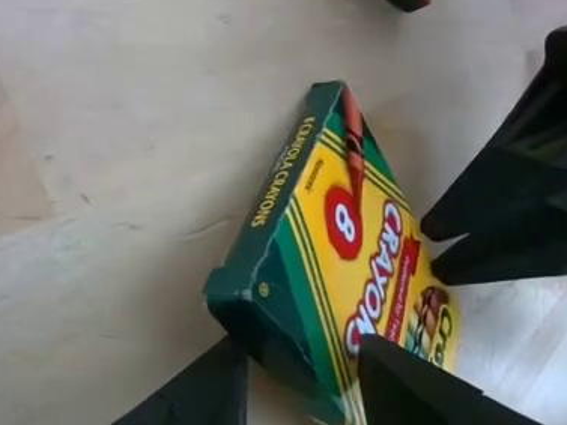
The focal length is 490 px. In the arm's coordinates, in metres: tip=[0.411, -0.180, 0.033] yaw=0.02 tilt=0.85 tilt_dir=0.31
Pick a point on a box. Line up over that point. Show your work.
Box: at (321, 283)
Going straight down, the gripper lands at: (304, 351)
Gap right in the image: about -0.002 m
Gap up in the image: about 0.017 m
Image right, in the arm's axes = (cos(yaw), sin(yaw)) = (cos(0.02), sin(0.02)) = (1.000, 0.020)
Image up, in the arm's axes = (-sin(yaw), cos(yaw)) = (-0.020, 1.000)
Move = gap right * image right + gap up * image up = -0.002 * (1.000, 0.020) + 0.017 * (-0.020, 1.000) = (-0.002, 0.017) m
Goal = tip + move = (0.411, -0.180) + (-0.002, 0.017) = (0.409, -0.163) m
Length of the move = sqrt((-0.002)^2 + 0.017^2) = 0.017 m
Lined up already (within 0.02 m)? 0.017 < 0.02, so yes
